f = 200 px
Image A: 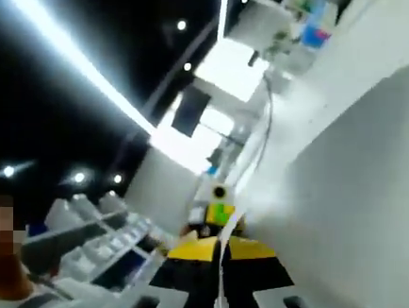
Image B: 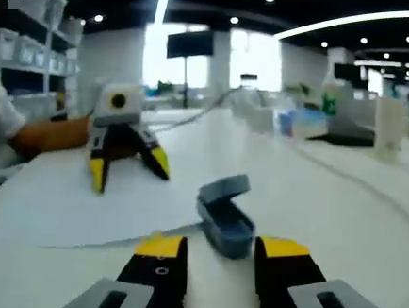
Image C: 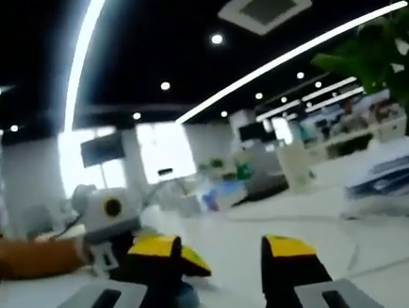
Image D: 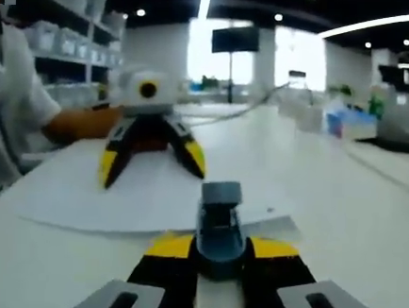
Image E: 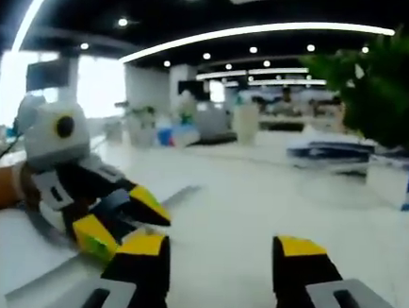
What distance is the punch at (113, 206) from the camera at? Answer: approximately 0.14 meters
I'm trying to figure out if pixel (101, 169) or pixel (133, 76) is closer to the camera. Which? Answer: pixel (101, 169)
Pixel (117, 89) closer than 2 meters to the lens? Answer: no
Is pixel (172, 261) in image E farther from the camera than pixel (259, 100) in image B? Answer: no
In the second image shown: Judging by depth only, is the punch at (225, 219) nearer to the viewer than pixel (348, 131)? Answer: yes
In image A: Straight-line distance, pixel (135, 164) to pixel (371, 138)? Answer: approximately 4.93 meters
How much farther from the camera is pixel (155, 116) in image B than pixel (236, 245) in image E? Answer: 0.67 meters
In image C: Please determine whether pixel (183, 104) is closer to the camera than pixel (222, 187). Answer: no
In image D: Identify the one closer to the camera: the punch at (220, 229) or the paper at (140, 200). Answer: the punch
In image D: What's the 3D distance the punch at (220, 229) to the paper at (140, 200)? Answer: approximately 0.10 meters
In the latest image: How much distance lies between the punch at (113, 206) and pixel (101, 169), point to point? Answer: approximately 0.07 meters
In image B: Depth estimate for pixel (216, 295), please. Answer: approximately 0.10 meters
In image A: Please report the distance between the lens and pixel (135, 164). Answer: approximately 4.70 meters
